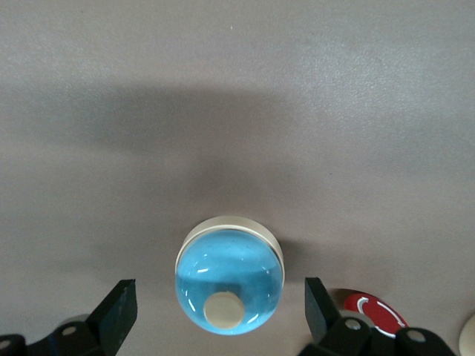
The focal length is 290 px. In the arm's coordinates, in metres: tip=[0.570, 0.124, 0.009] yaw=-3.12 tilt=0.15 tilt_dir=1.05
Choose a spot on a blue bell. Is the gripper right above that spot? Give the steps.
Blue bell: pixel (229, 274)
Going straight down, the gripper lands at: (220, 283)
Offset right in the image ≈ 0.007 m
Offset up in the image ≈ 0.019 m
Image right, in the arm's axes = (cos(yaw), sin(yaw)) = (cos(-3.12), sin(-3.12)) = (-1.000, -0.022)
Image up, in the arm's axes = (-sin(yaw), cos(yaw)) = (0.022, -1.000)
Move = offset right × image right + offset up × image up = 0.007 × (-1.000, -0.022) + 0.019 × (0.022, -1.000) = (-0.007, -0.019) m
Target = tip + move = (0.570, 0.124) + (-0.007, -0.019) = (0.563, 0.105) m
Length of the move = √((-0.007)² + (-0.019)²) = 0.02025 m
Lined up (within 0.02 m)? 0.02025 ≥ 0.02, so no
